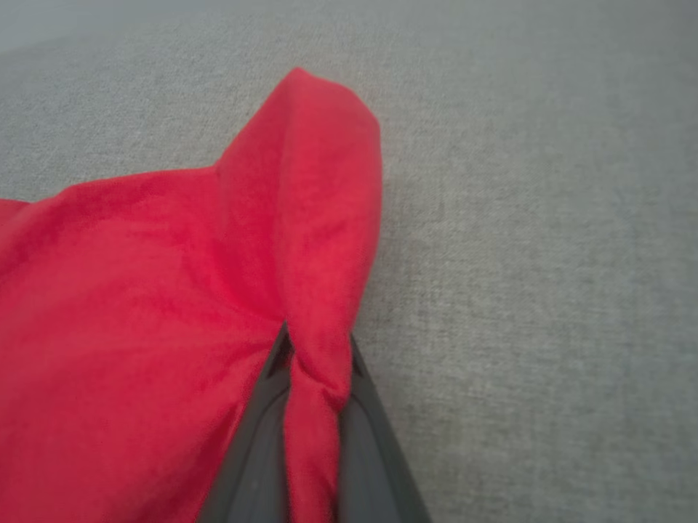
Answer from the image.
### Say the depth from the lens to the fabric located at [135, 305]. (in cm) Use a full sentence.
The estimated depth of the fabric located at [135, 305] from the camera is 10.5 centimeters.

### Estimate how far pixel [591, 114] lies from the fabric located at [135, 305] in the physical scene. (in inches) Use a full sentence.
The actual distance between the fabric located at [135, 305] and pixel [591, 114] is close to 7.0 inches.

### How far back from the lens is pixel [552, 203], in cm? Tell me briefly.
Looking through the camera, pixel [552, 203] is about 12.8 centimeters away.

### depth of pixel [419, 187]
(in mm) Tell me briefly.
The range from the camera to pixel [419, 187] is 135 millimeters.

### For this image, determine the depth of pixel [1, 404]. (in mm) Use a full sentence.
Seen from the camera, pixel [1, 404] lies at a depth of 88 millimeters.

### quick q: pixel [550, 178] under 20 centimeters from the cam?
Yes

